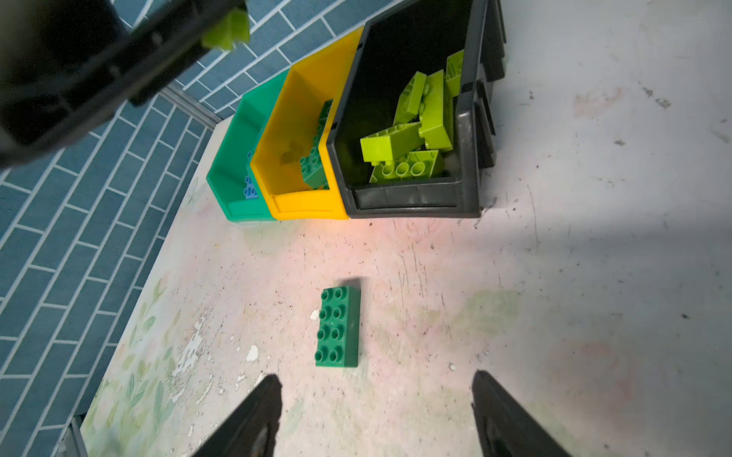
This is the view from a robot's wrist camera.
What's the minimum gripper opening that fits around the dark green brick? approx. 1.4 inches
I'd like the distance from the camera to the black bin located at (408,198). approx. 8.2 inches
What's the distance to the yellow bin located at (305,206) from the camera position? approx. 11.1 inches
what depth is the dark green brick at approx. 8.8 inches
